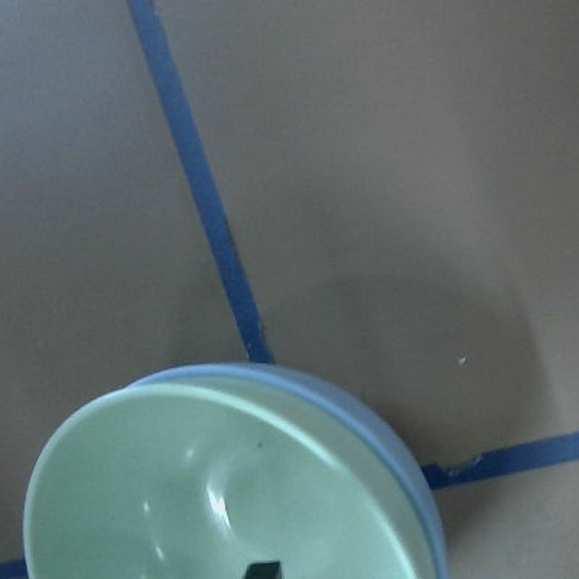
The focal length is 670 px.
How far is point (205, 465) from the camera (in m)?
0.253
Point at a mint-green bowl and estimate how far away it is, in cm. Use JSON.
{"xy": [191, 475], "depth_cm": 25.3}
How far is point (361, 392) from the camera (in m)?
0.248
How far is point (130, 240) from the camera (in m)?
0.259
